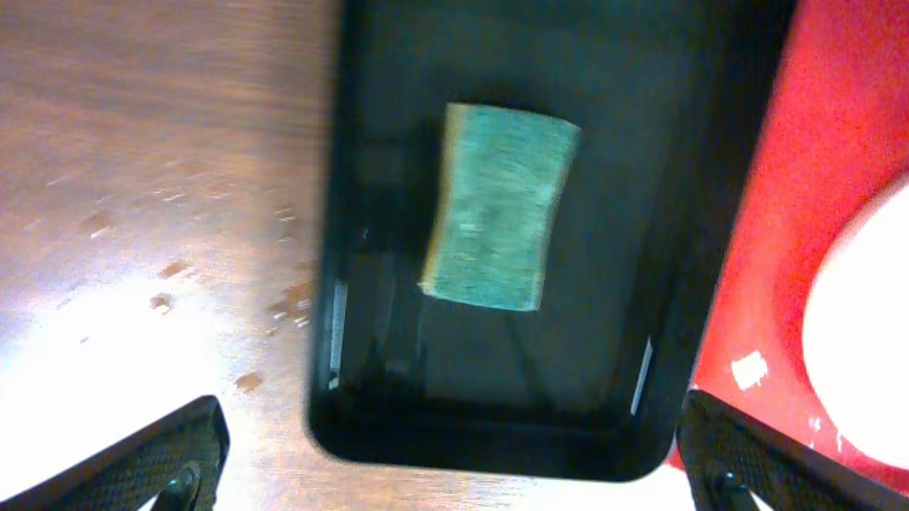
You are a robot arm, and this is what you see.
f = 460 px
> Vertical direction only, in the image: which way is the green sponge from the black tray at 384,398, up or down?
up
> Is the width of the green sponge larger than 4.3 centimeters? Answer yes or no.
yes
